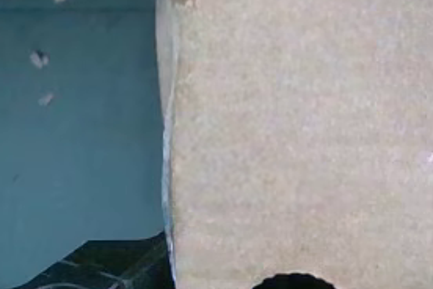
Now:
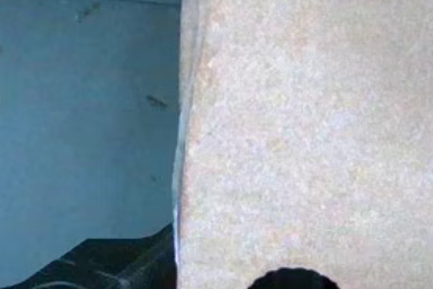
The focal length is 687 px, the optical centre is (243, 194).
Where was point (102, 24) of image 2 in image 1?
[124, 32]
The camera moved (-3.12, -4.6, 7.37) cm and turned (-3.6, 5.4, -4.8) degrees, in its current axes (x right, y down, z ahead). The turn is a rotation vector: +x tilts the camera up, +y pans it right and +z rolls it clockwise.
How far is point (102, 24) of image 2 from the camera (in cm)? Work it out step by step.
In image 1: (124, 32)
Lens distortion: small
Corrected for the turn = (124, 32) rotated by (3.6, -5.4, 4.8) degrees = (70, -31)
Parallax in y = -31 − 24 = -55 px
Pixels from centre = -31 − 194 = -225 px
Depth = (focal length × move down − pixels from centre × move ahead) / parallax = (687 × (-4.6) − (-225) × 7.37) / (-55) = (-3160.2 − (-1658.25)) / (-55) = -1501.95 / (-55) = 27.3 cm
